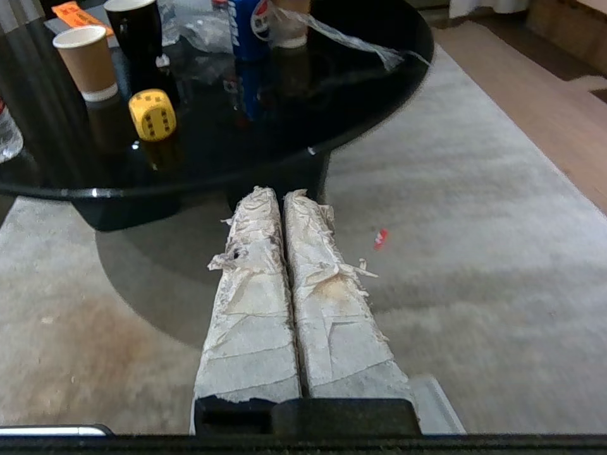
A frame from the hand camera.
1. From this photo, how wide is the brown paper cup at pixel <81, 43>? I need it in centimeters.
6.5 centimeters
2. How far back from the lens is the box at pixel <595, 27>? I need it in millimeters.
1347 millimeters
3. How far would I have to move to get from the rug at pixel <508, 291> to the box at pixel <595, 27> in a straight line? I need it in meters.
1.160 meters
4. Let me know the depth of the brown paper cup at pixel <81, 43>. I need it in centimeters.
59.5 centimeters
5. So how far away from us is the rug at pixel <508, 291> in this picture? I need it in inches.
32.1 inches
